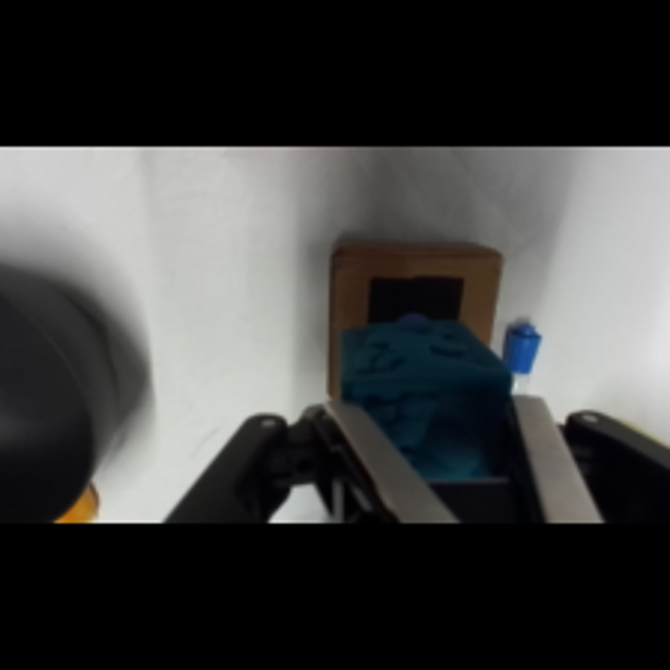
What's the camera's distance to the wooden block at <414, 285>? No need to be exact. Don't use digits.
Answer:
Eighteen centimetres
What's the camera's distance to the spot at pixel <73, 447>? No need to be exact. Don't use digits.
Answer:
Twenty-five centimetres
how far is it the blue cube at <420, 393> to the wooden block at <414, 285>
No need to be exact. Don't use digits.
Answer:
Eight centimetres
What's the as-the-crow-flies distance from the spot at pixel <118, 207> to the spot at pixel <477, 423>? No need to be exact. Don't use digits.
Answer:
Twenty-two centimetres
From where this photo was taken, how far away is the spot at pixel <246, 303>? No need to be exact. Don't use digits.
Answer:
Twenty-three centimetres
